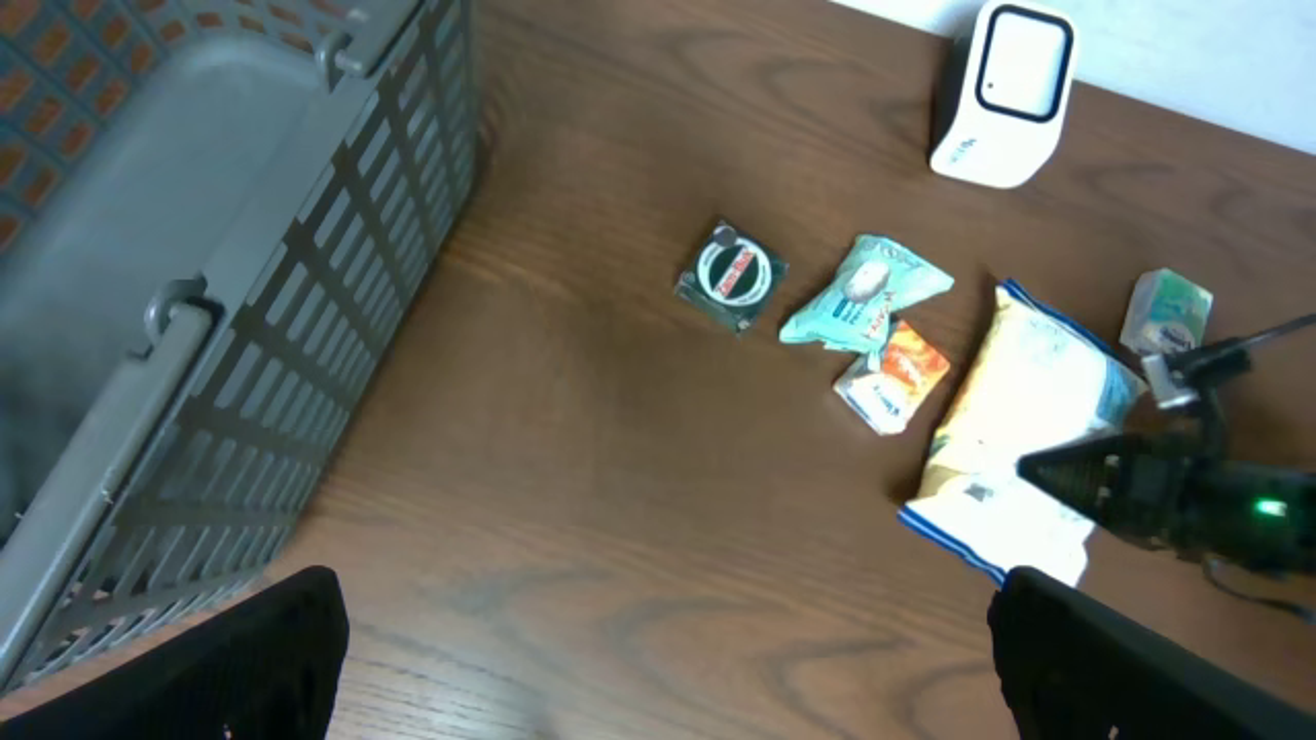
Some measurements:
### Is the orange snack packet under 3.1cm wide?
No.

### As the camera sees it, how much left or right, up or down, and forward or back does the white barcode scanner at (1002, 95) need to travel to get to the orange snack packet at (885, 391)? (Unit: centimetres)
10.6cm left, then 23.0cm down, then 3.8cm back.

